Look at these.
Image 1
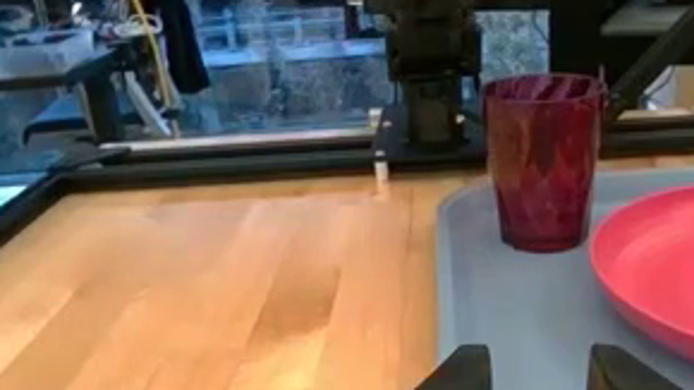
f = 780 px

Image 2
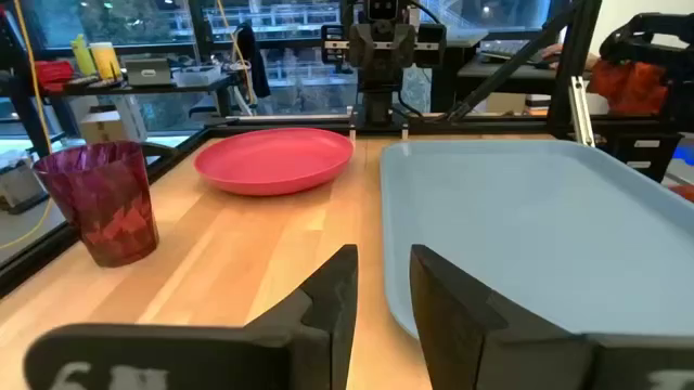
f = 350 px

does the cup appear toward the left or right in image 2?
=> left
